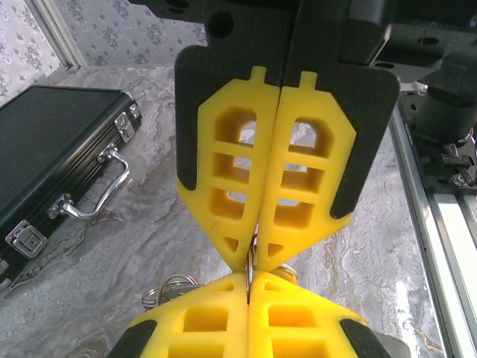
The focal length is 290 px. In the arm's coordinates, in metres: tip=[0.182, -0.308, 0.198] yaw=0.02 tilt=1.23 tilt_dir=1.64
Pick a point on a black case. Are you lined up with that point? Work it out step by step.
Black case: at (52, 149)
Spot straight below the gripper: below the picture
Error right in the picture ≈ -0.255 m
Error up in the picture ≈ 0.235 m
Picture right, in the arm's axes = (cos(yaw), sin(yaw)) = (cos(0.02), sin(0.02)) = (1.000, 0.020)
Picture up, in the arm's axes = (-sin(yaw), cos(yaw)) = (-0.020, 1.000)
Move = error right * picture right + error up * picture up = -0.255 * (1.000, 0.020) + 0.235 * (-0.020, 1.000) = (-0.260, 0.230) m
New position = tip + move = (0.182, -0.308) + (-0.260, 0.230) = (-0.078, -0.078) m
Distance to move = sqrt((-0.260)^2 + 0.230^2) = 0.347 m
Lined up (within 0.02 m)? 0.347 >= 0.02, so no
